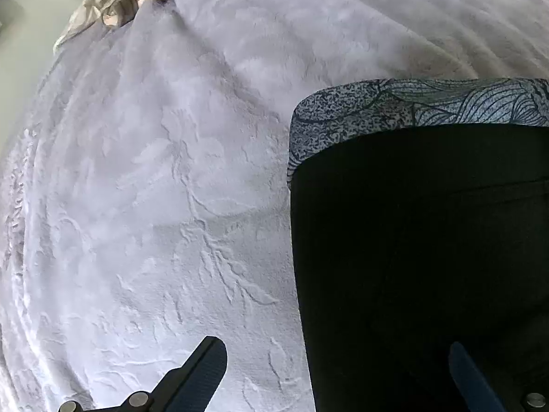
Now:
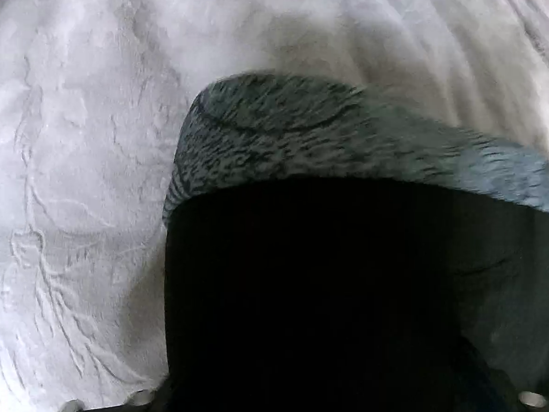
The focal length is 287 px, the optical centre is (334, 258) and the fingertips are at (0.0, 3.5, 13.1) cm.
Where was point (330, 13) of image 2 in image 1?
[360, 46]
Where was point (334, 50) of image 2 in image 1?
[370, 70]
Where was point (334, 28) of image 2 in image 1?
[367, 55]
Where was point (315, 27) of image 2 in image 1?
[353, 60]
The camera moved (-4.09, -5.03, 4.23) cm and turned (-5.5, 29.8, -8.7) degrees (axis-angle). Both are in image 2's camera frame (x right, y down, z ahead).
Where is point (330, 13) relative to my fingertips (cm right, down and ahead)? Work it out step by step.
Match in image 1: (360, 46)
Lens distortion: too large to triangulate
Depth ≈ 12.0 cm
Right of the camera ≈ -0.2 cm
Down from the camera ≈ -14.1 cm
Offset = (right, down, depth) − fingertips = (-0.2, -14.1, 12.0) − (0.0, 3.5, 13.1) = (-0.2, -17.6, -1.1) cm
If I closed now, would that point be between the fingertips? no
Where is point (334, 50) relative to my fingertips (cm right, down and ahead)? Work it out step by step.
Match in image 1: (370, 70)
Lens distortion: too large to triangulate
Depth ≈ 12.1 cm
Right of the camera ≈ 0.0 cm
Down from the camera ≈ -10.8 cm
Offset = (right, down, depth) − fingertips = (0.0, -10.8, 12.1) − (0.0, 3.5, 13.1) = (0.0, -14.3, -1.0) cm
If I closed now, would that point be between the fingertips? no
